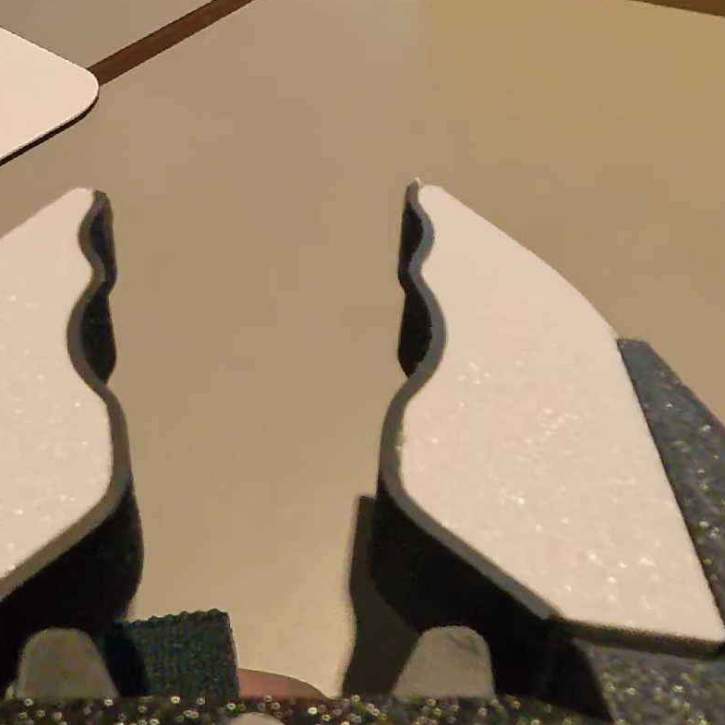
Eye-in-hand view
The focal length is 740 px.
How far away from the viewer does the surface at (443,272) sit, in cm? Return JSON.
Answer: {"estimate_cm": 10.8}
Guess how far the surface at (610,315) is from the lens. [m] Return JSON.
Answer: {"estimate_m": 0.237}
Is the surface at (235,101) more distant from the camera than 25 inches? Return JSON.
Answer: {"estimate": false}
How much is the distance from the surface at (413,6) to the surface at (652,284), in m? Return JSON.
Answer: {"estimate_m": 0.209}
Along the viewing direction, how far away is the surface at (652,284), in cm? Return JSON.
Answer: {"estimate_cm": 24.5}
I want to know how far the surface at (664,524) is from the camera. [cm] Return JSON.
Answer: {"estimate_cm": 7.9}
